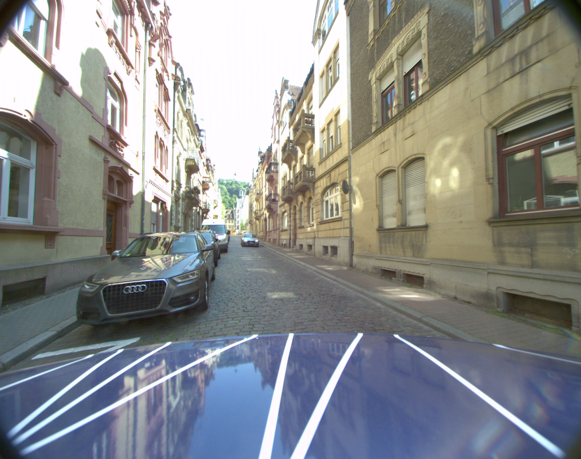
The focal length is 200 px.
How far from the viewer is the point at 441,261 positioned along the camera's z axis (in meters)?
4.89

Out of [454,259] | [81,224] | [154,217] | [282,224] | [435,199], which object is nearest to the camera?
[454,259]

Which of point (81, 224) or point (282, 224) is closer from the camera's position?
point (81, 224)

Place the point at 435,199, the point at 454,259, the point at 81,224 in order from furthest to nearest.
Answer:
the point at 81,224
the point at 435,199
the point at 454,259

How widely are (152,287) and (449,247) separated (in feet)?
19.6

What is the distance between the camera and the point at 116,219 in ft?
26.5

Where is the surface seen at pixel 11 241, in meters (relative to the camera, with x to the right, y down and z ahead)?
(-5.47, 0.19, 3.98)

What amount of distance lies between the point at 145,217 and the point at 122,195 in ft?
6.97

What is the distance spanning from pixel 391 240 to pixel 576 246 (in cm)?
355

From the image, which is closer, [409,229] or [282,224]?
[409,229]

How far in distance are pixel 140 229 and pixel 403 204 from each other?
10.9m

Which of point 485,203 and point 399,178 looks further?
point 399,178

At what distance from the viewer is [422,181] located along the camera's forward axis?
559cm

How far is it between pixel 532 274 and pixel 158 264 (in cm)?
658

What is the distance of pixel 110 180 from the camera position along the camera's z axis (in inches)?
293

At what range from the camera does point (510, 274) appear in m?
3.62

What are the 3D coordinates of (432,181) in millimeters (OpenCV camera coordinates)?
(3517, -1247, 5074)

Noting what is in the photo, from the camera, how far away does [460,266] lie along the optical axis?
449 cm

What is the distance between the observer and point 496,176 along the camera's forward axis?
3.89 m

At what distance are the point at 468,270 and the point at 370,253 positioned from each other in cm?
327

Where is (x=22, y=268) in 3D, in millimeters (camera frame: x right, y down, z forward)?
(-5570, 763, 4216)

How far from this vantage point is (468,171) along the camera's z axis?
432 centimetres

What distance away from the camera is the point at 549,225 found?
3197mm
